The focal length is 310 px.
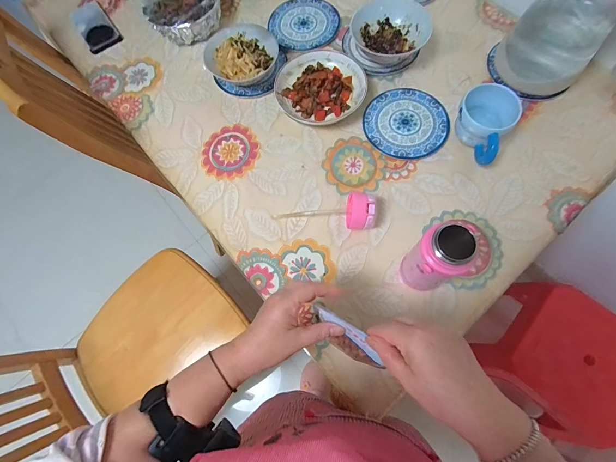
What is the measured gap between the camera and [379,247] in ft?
1.792

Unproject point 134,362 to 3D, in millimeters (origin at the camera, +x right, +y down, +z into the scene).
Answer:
(-463, 351, 828)

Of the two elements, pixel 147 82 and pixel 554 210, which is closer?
pixel 554 210

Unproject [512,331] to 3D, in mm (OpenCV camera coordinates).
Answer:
(559, 275, 848)

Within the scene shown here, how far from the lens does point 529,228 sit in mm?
540

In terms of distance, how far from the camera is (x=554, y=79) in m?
0.593

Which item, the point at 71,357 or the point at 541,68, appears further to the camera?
the point at 71,357

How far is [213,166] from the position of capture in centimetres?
62.2

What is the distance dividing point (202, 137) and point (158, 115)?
0.392ft

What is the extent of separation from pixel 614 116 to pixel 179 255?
106.6 centimetres

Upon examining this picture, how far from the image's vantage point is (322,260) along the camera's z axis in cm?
54.4

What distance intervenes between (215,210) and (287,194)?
140mm

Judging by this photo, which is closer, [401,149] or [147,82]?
[401,149]

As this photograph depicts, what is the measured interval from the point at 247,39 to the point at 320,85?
0.196 m

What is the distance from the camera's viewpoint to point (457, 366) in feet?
0.863

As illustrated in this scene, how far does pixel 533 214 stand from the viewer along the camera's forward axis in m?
0.549

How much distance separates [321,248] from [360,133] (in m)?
0.250

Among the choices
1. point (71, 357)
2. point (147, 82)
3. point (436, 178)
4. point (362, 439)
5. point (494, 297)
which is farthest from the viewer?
point (71, 357)

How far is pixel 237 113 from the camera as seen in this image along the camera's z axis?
66.2cm

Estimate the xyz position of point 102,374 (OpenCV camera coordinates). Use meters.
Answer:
(-0.550, 0.384, 0.829)

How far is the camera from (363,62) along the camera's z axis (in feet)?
2.250

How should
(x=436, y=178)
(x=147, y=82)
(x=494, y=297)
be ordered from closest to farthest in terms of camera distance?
(x=494, y=297), (x=436, y=178), (x=147, y=82)

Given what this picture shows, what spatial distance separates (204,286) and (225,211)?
366mm
